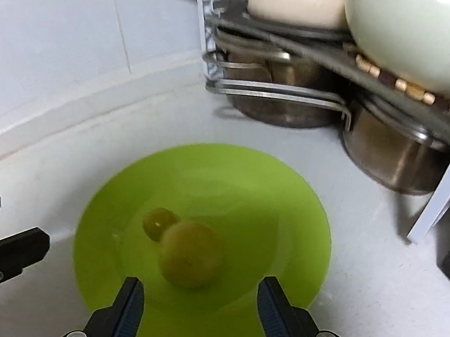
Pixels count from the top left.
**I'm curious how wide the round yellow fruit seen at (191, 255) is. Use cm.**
The width across the round yellow fruit seen at (191, 255) works out to 5 centimeters.

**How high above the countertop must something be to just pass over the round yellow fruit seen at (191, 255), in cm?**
The top of the round yellow fruit seen at (191, 255) is 4 centimeters above the countertop.

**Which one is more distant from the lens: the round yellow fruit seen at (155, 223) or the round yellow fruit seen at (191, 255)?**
Between the round yellow fruit seen at (155, 223) and the round yellow fruit seen at (191, 255), the object deeper in the scene is the round yellow fruit seen at (155, 223).

